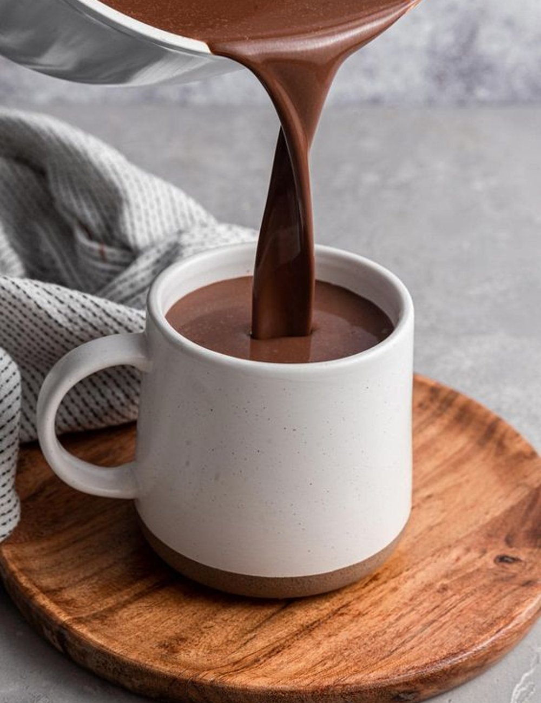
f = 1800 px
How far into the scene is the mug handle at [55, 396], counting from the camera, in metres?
0.59 metres.
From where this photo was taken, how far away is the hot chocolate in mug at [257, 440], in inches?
23 inches.
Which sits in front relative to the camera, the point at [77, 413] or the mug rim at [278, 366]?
The mug rim at [278, 366].
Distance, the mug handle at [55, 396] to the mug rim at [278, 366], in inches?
3 inches.
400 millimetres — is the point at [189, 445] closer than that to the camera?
No.
